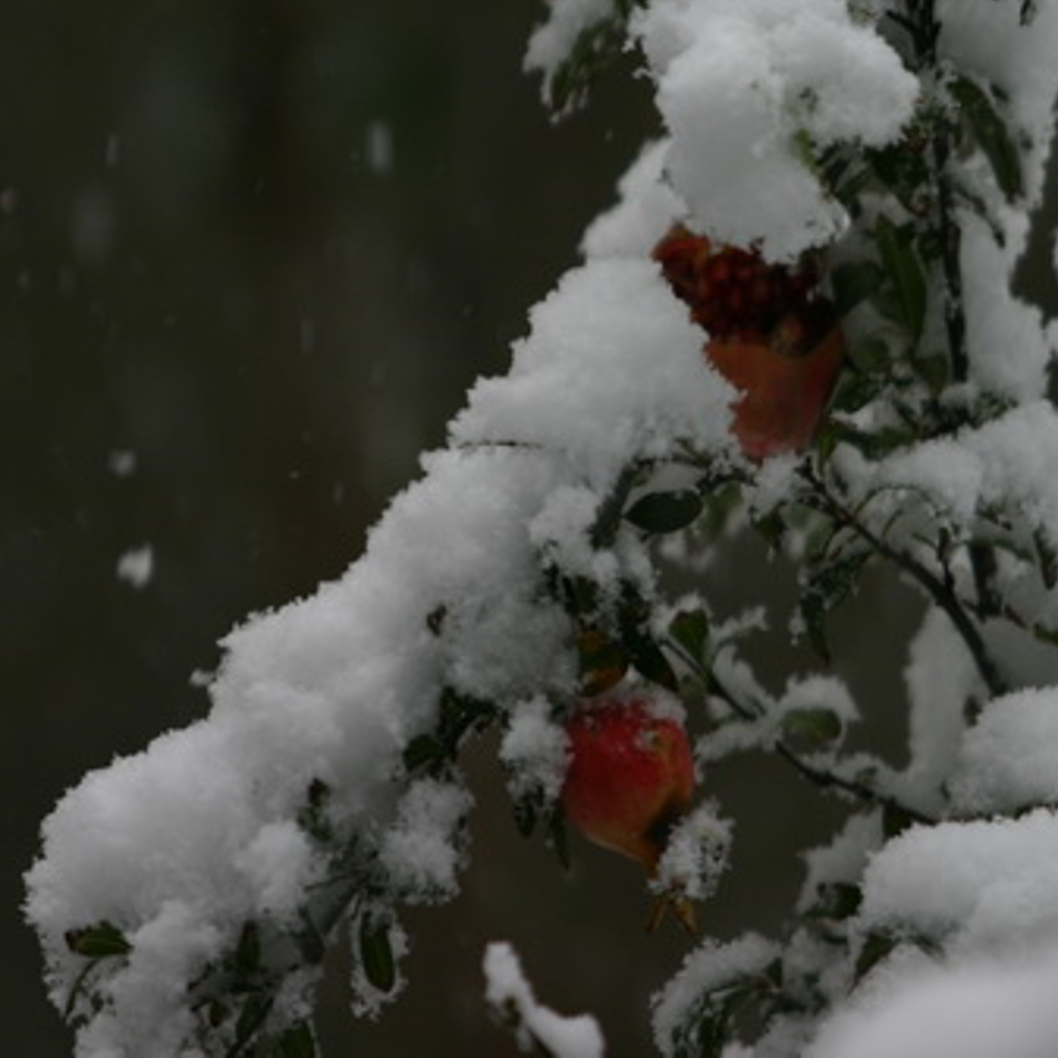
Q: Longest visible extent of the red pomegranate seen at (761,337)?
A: 8.0 centimeters.
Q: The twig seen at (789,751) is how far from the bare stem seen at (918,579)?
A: 7.7 centimeters.
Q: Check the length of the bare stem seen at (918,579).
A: 10.2 centimeters.
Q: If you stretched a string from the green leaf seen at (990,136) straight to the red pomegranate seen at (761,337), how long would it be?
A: 10.4 centimeters.
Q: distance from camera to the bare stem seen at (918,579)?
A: 113.9 centimeters.
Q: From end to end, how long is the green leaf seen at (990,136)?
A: 4.4 centimeters.
